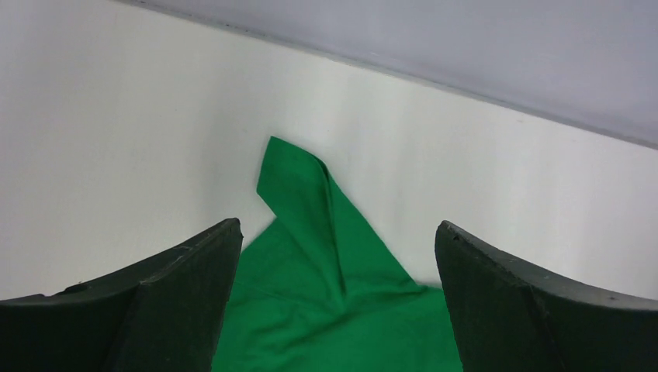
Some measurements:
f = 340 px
Question: Distance of pixel [122, 182] from the lens?
Answer: 27.3 cm

Question: By what amount is pixel [361, 187] deeper than pixel [203, 337]?
Answer: 20.1 cm

Question: Straight-line distance, pixel [611, 38] to pixel [122, 182]?
Answer: 39.9 cm

Question: What's the distance from my viewpoint to pixel [442, 195]?
Answer: 32.7 cm

Question: Could you estimate how far pixel [421, 266] is from the camera?
Answer: 31.6 cm

Question: Checking: how far is pixel [611, 38] from my camera right now?
Answer: 25.0 cm

Question: Need depth of pixel [70, 187] from the camera.
Answer: 26.6 cm

